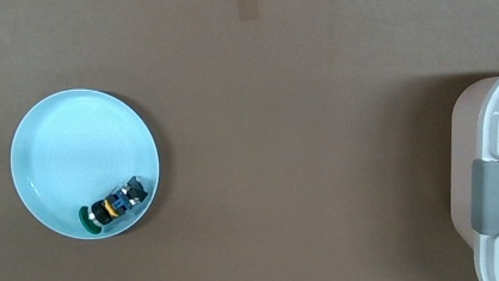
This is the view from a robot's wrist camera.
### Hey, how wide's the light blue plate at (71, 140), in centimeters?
Side to side, the width of the light blue plate at (71, 140) is about 18.5 centimeters.

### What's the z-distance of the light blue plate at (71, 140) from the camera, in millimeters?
The estimated depth of the light blue plate at (71, 140) from the camera is 568 millimeters.

